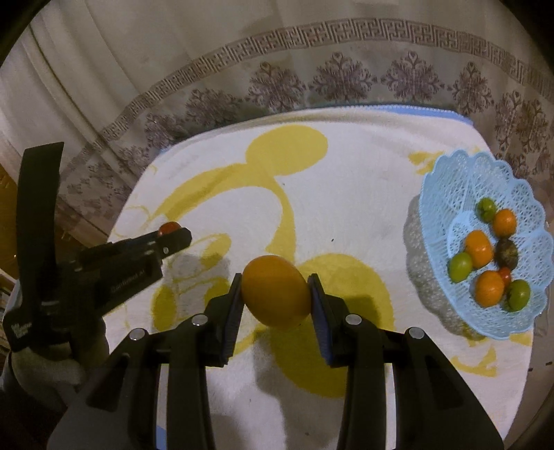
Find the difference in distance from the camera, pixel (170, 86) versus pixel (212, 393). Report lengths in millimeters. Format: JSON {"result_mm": 207}
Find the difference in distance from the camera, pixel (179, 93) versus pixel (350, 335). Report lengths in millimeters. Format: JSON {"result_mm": 352}
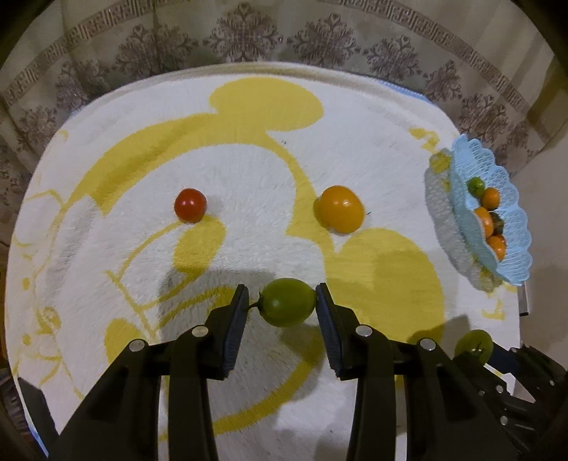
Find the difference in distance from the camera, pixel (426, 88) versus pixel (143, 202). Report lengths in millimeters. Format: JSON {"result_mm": 170}
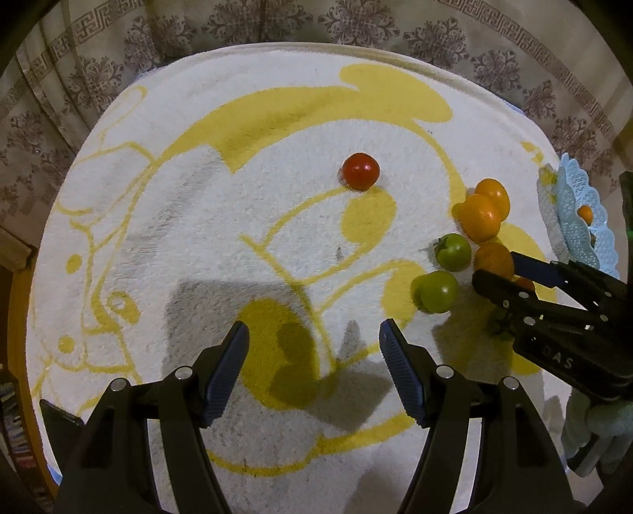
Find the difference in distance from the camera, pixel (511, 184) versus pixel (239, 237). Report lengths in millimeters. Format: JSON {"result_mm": 49}
